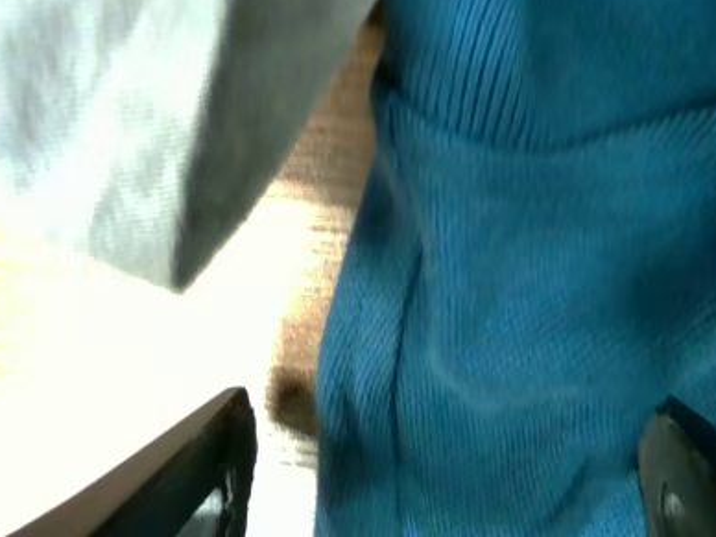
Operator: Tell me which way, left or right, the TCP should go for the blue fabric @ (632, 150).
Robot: right
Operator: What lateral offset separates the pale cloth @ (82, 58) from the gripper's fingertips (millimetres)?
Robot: left: 27 mm
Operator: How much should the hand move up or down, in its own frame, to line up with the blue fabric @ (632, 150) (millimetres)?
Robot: up: 41 mm
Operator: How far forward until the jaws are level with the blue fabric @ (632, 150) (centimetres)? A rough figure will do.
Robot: 1 cm
